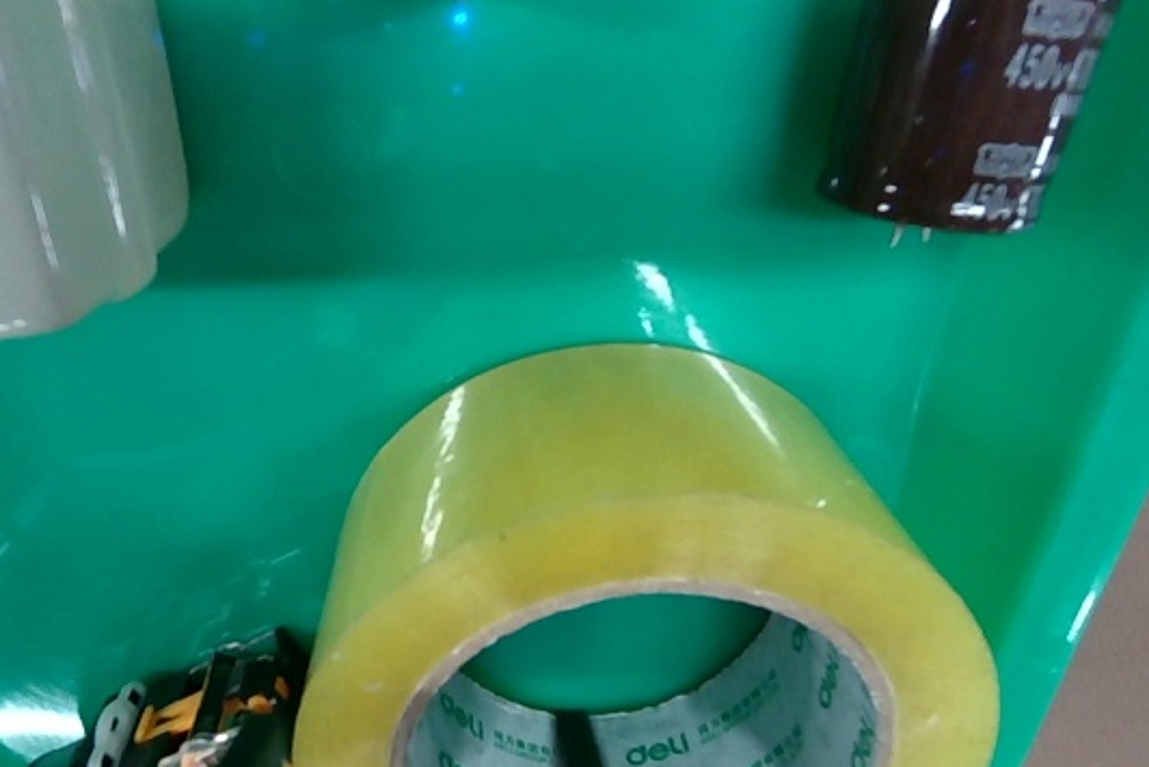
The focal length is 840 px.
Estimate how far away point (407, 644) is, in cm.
11.8
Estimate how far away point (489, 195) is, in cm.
13.4
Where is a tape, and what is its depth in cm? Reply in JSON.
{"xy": [640, 469], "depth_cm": 11.4}
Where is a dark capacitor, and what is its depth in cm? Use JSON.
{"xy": [970, 70], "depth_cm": 10.3}
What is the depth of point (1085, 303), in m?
0.12
